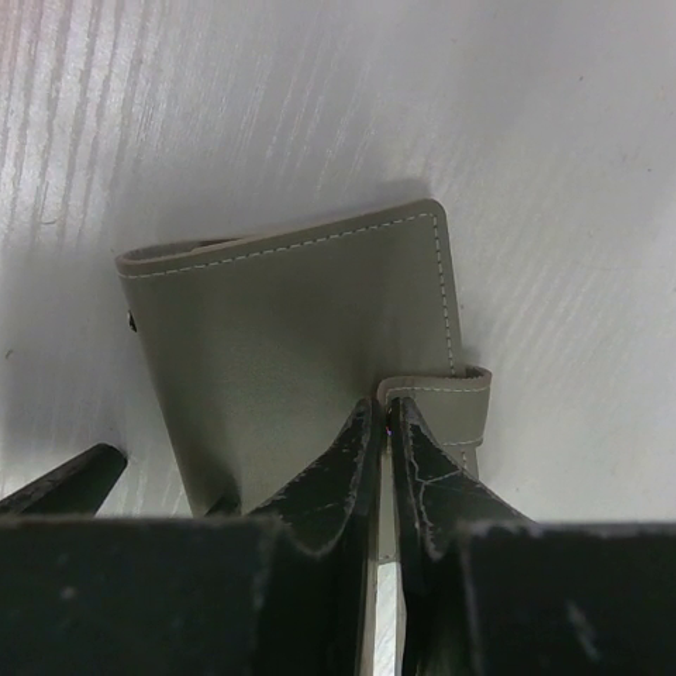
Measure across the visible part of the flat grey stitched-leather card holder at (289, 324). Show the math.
Actual span ≈ 7.9 cm
Edges: (154, 385), (459, 333)
Span in pixels = √((459 - 154)² + (385 - 333)²) = 309 px
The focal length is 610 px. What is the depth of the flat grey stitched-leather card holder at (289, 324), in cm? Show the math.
Distance = focal length · actual span / span in pixels = 610 · 7.9 / 309 = 15.6 cm
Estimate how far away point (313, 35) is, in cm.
13.3
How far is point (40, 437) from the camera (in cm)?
16.5
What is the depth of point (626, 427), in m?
0.191
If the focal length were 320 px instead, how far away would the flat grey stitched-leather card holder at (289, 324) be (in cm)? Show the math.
Distance = focal length · actual span / span in pixels = 320 · 7.9 / 309 = 8.2 cm
